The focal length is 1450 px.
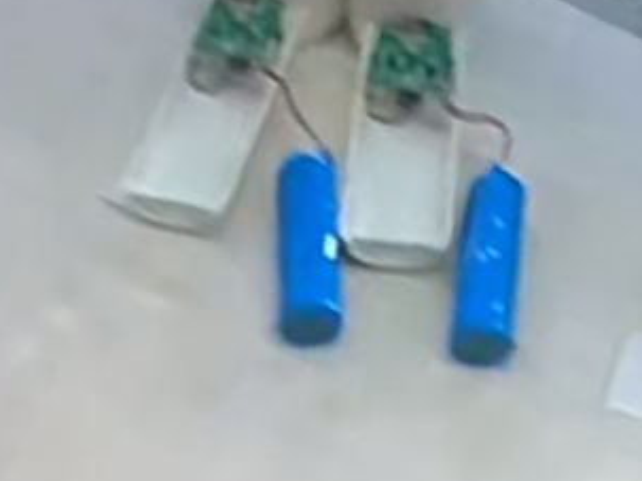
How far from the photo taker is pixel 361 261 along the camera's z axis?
0.488 metres

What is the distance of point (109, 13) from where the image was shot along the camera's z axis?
59.4 cm

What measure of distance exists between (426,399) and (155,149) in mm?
134

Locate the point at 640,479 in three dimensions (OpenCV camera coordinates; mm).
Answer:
(99, 74, 440)

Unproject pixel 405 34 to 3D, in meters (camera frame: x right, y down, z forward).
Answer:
(0.031, -0.075, 0.527)

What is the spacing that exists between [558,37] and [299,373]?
19.5 centimetres

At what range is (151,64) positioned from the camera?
579 mm

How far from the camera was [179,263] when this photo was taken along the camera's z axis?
0.498 meters

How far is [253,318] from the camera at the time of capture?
0.482 metres

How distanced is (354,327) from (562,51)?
0.162 m

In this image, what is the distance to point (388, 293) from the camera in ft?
1.585

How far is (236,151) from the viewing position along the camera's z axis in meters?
0.520

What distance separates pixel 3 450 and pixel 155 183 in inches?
4.26

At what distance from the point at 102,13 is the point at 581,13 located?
194 millimetres

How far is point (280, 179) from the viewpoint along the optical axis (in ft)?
1.665

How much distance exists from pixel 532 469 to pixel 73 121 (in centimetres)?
22.3

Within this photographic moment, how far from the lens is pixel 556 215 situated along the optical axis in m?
0.506

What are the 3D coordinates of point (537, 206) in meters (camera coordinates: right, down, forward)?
(0.077, -0.012, 0.508)
